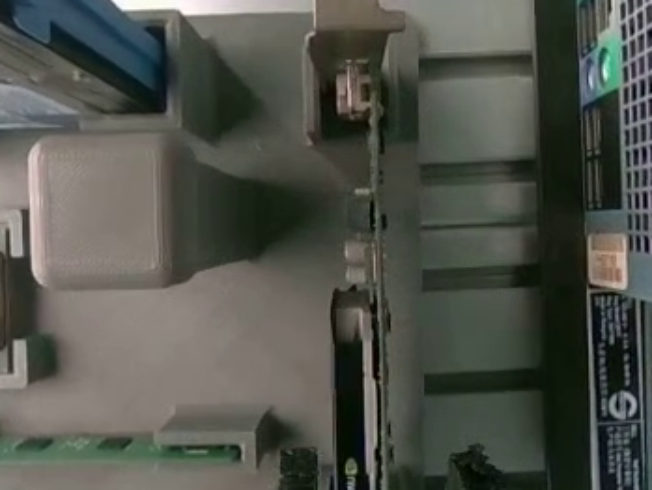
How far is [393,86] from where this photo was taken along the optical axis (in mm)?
269

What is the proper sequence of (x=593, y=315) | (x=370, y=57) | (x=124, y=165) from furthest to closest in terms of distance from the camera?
(x=593, y=315)
(x=370, y=57)
(x=124, y=165)

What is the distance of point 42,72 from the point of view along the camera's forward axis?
187mm

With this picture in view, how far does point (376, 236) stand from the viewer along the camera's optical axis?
200 mm

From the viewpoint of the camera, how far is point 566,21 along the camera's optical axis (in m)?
0.25

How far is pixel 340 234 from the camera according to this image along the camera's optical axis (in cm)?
27.5

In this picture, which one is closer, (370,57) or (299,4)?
(370,57)

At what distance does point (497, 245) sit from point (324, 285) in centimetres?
6.7

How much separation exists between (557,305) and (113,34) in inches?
6.72

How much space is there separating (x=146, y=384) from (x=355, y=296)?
11.3cm

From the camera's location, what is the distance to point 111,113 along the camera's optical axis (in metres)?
0.24

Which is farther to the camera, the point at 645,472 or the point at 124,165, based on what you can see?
the point at 645,472

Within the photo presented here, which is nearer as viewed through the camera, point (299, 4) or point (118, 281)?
point (118, 281)

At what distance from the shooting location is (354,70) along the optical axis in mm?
191

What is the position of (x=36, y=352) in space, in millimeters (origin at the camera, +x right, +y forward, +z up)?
(-107, 276, -40)

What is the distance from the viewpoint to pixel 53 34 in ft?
0.55

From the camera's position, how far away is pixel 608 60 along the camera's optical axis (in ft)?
0.74

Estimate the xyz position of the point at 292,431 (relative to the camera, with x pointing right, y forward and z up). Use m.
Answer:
(-0.012, 0.277, -0.070)

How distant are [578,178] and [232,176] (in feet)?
0.40

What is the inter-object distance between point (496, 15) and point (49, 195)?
19.4 cm

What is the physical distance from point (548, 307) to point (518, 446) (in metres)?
0.06

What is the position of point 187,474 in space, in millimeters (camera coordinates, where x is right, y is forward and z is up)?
(-52, 278, -86)

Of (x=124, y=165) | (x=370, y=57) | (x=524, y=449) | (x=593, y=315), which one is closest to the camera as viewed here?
(x=124, y=165)
